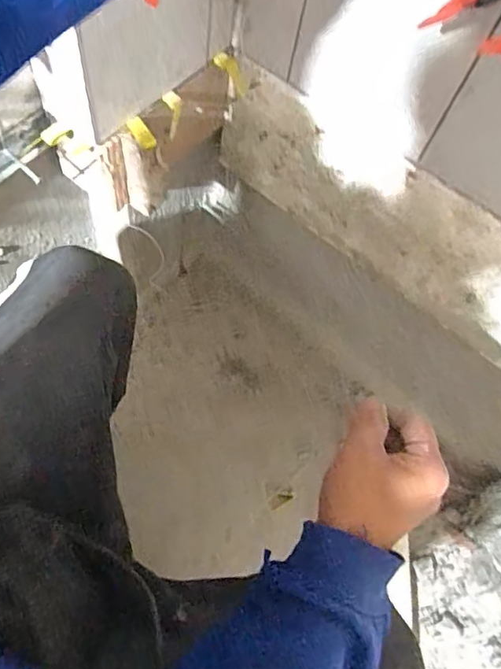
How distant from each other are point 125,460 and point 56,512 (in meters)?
0.334

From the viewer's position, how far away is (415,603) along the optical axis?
2.349ft

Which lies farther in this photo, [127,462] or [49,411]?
[127,462]

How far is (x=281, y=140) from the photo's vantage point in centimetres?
60.5

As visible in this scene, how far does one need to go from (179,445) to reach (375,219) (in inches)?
16.52

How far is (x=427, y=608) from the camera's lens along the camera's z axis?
0.715 meters

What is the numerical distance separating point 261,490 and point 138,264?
0.381 metres

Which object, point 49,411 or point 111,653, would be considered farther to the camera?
point 49,411

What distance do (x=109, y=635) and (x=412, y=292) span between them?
0.464 m

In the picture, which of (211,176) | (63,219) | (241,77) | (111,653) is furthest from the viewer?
(211,176)

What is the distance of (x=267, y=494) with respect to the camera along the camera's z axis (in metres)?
0.763

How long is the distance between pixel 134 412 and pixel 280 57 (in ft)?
1.653

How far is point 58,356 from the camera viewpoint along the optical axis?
462mm

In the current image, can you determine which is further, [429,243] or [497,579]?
[497,579]

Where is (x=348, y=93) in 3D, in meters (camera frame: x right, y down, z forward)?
(0.084, -0.222, 0.517)

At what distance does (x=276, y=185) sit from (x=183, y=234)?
7.78 inches

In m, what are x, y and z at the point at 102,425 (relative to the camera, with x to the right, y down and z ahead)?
(-0.144, 0.087, 0.483)

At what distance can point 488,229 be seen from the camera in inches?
20.12

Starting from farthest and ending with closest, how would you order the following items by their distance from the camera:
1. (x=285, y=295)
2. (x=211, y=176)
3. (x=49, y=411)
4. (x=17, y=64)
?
(x=285, y=295) > (x=211, y=176) > (x=49, y=411) > (x=17, y=64)

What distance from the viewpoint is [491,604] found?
0.721 m

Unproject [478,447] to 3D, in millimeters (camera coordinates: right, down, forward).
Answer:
(305, 158, 784)

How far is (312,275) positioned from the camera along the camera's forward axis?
0.810 metres

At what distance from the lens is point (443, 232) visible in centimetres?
54.7
